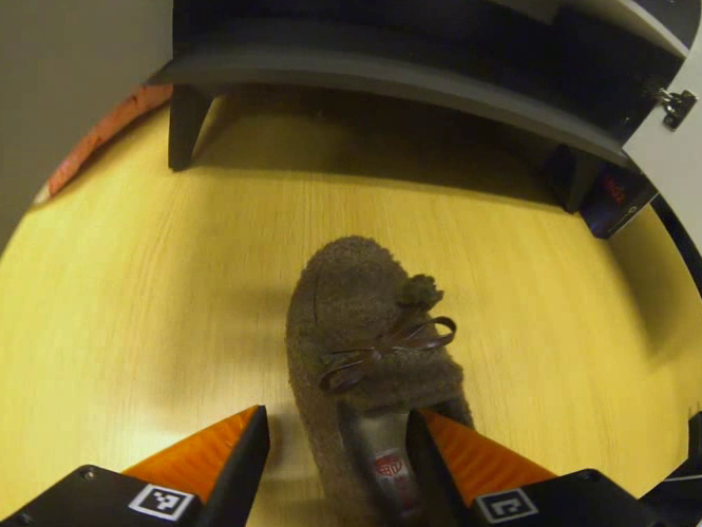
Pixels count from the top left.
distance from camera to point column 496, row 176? That's 34.7 cm.
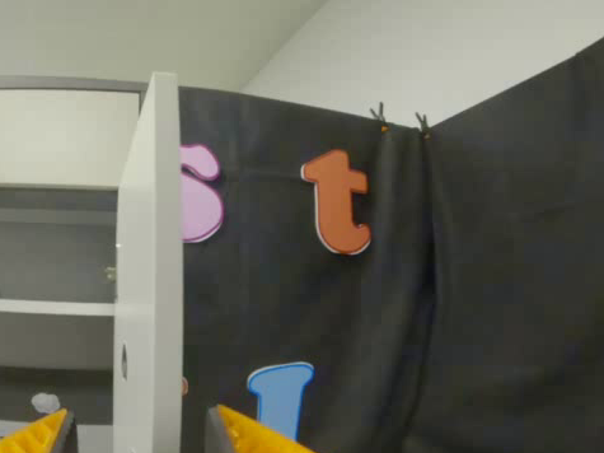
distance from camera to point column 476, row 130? That's 100.9 cm.
